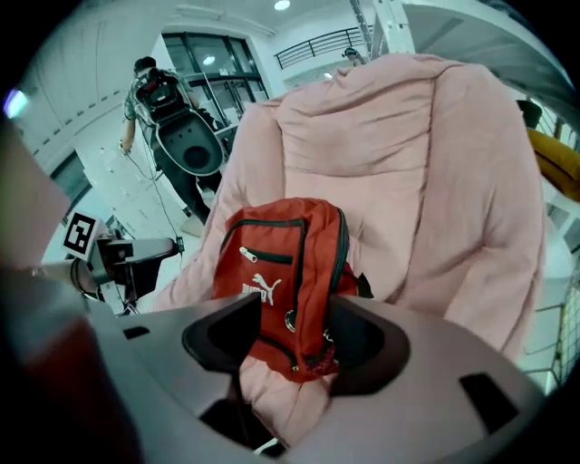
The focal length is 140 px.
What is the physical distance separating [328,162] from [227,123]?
413.0 centimetres

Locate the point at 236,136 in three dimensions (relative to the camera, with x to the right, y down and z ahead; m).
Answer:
(-0.172, -0.279, 0.352)

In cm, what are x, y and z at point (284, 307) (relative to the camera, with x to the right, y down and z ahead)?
(-1.6, 13.2, 20.9)

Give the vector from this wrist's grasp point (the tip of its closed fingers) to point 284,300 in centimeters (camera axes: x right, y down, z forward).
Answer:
(-0.9, 6.7, 10.6)

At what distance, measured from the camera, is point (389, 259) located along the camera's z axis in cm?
22.5

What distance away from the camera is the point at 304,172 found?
13.49 inches

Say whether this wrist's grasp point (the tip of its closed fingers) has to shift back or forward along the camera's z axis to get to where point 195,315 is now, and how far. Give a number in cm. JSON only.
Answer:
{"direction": "back", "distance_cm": 5.6}

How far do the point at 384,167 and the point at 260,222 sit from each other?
0.908 feet

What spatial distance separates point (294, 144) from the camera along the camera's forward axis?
0.309 meters

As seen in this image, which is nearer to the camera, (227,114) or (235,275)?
(235,275)

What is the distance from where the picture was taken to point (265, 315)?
21.6 cm

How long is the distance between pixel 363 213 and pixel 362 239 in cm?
5.5

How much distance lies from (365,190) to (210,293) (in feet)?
1.363

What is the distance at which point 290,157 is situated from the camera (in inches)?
13.52

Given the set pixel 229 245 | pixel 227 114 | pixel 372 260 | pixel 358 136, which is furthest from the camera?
pixel 227 114

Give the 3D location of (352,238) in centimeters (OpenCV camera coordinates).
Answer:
(13.0, 2.3, 28.6)

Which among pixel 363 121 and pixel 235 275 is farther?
pixel 235 275

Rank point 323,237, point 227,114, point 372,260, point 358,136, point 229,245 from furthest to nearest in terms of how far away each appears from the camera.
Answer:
1. point 227,114
2. point 229,245
3. point 372,260
4. point 358,136
5. point 323,237

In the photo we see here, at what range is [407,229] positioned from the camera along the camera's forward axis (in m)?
0.208

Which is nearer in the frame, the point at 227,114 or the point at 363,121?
the point at 363,121

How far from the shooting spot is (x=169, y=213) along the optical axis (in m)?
1.852

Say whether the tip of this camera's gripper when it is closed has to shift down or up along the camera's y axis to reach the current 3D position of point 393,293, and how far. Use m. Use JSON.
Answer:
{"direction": "down", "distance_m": 0.070}

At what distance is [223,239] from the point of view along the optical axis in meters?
0.330

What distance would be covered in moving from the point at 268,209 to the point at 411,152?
11.98 inches

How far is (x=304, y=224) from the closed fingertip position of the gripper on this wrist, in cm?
14.1

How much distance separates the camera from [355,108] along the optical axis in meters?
0.183

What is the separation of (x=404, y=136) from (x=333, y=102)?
14.1 centimetres
